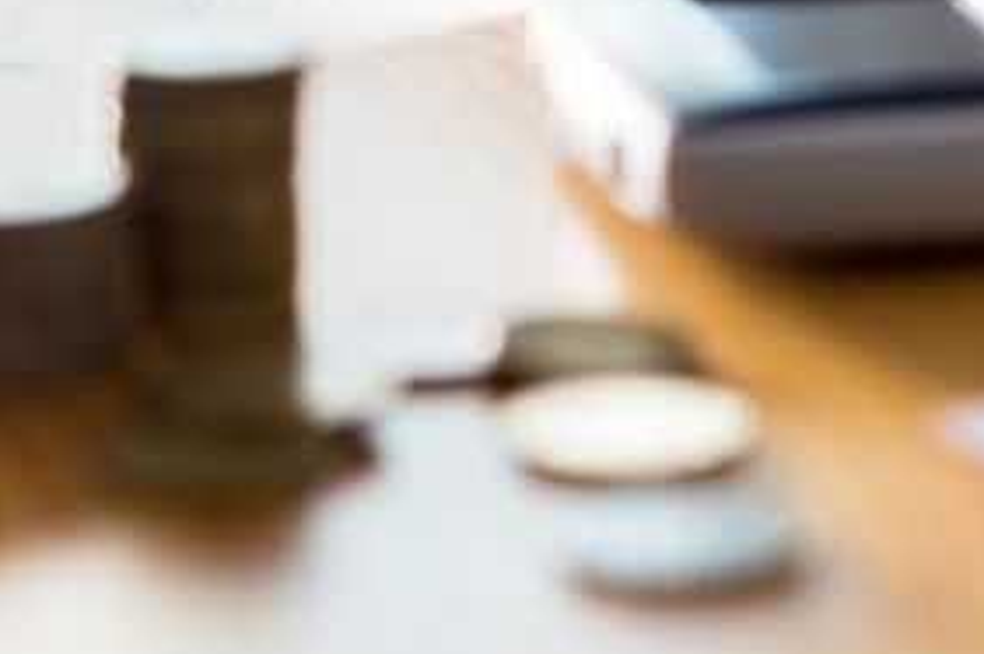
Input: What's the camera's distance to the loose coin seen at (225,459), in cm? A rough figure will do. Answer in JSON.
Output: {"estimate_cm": 33}
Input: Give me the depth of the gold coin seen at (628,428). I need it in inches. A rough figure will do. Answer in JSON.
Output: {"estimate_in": 13}
